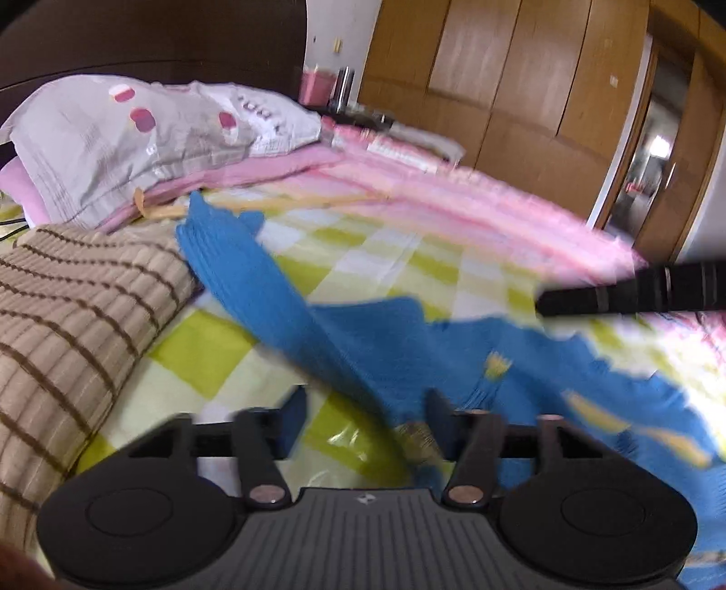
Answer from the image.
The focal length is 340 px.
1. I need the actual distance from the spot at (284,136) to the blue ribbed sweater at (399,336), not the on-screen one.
About 51.2 cm.
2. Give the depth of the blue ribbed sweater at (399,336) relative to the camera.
About 21.3 cm.
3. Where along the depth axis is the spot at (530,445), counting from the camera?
About 8.4 cm.
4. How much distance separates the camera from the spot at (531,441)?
About 8.4 cm.
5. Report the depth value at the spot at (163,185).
About 33.0 cm.
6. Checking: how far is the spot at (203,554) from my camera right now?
About 4.0 cm.
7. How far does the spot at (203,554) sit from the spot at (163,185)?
About 40.8 cm.
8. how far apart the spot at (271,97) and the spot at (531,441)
About 74.6 cm.
